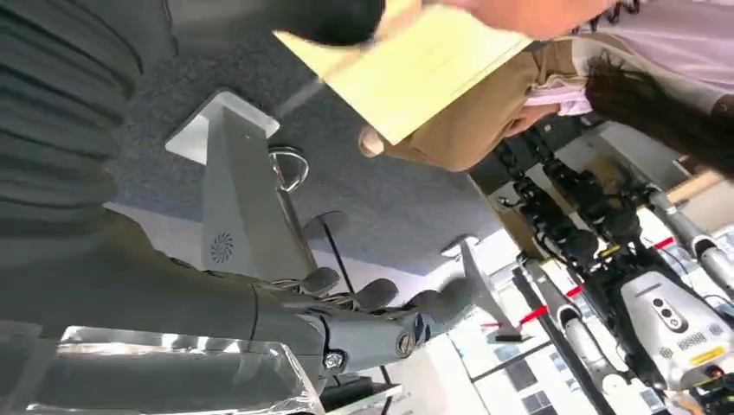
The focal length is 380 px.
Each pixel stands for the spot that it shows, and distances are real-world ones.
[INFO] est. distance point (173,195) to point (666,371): 1.98 meters
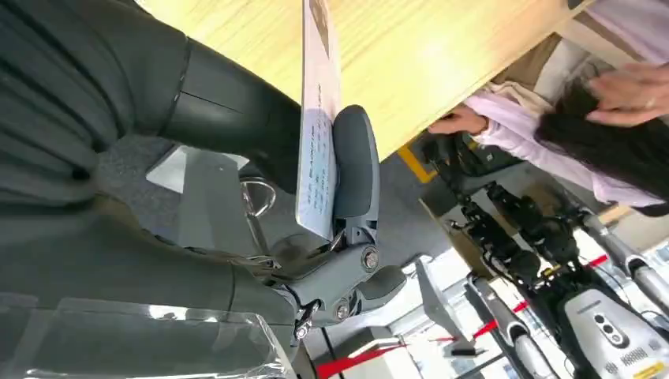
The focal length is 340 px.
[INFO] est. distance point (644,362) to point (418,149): 1.36 meters
